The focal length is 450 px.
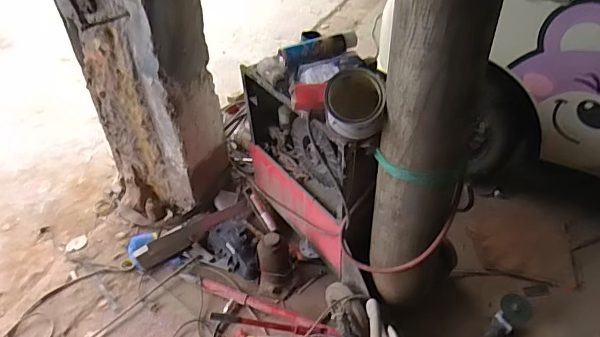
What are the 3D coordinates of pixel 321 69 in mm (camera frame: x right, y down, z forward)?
(66, -307, 1401)

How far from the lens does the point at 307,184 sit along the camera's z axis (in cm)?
162.9

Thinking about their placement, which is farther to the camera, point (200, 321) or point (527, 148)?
point (527, 148)

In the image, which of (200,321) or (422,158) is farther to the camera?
(200,321)

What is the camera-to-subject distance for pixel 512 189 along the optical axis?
1908 millimetres

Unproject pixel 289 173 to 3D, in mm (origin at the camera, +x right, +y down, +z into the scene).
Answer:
(-38, 18, 1671)

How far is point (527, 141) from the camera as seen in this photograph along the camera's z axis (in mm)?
1796

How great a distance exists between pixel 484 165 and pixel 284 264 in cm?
97.8

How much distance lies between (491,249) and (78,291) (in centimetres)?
162.8

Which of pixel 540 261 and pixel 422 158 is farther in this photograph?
pixel 540 261

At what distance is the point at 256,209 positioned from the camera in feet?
6.402

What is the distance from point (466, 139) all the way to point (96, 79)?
1.303 meters

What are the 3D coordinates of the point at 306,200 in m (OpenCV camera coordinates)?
(0.023, 0.111, 1.588)

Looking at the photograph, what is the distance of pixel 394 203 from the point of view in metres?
1.231

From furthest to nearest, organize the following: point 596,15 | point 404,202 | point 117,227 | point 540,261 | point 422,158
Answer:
point 117,227
point 540,261
point 596,15
point 404,202
point 422,158

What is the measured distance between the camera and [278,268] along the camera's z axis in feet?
5.186

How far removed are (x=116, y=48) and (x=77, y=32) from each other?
0.150 meters

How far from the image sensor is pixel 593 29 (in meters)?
1.476

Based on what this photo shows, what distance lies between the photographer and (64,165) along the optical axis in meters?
2.247

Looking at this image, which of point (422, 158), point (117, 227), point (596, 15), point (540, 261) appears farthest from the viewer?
point (117, 227)

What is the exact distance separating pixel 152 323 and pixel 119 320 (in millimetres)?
123

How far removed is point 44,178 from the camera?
219.7 centimetres

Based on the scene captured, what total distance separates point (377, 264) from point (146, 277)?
921mm
